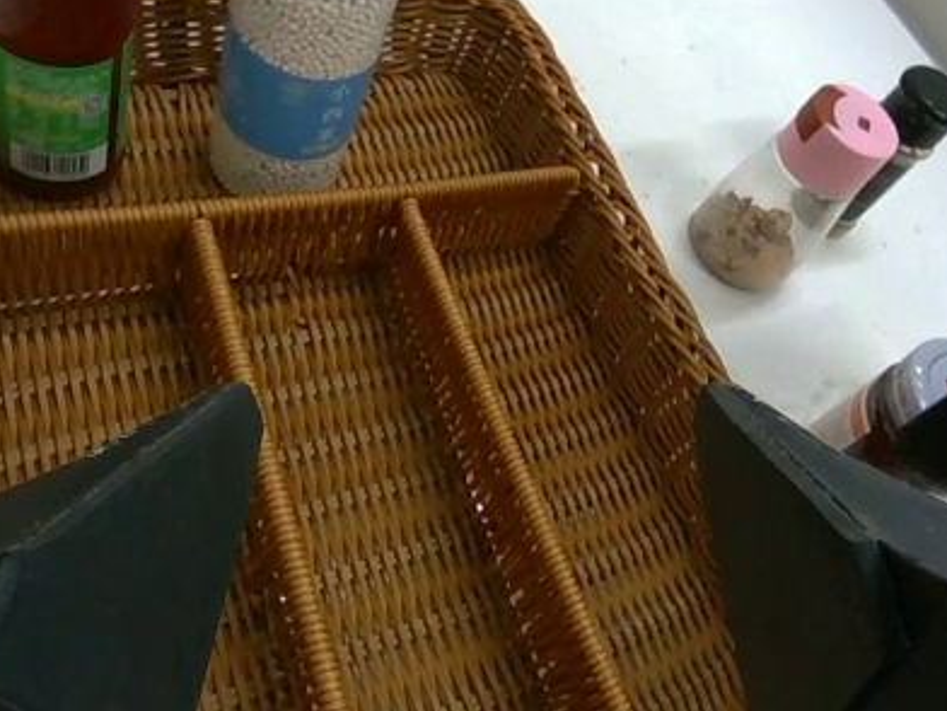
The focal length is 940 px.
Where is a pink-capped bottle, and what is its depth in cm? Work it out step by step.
Position in the image: (786, 197)
Endpoints: (713, 273), (873, 102)
Apparent size = sqrt((873 - 713)^2 + (273 - 102)^2) = 234 px
Real size ≈ 11.7 cm
Depth = focal length * real size / apparent size = 940 * 11.7 / 234 = 47.0 cm
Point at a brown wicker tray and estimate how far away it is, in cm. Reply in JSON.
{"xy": [474, 663], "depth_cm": 34.3}
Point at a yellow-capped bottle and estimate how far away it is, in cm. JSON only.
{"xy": [54, 3], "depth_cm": 30.4}
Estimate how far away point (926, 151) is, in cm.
50.5
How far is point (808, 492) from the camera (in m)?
0.095
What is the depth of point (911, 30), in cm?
76.5
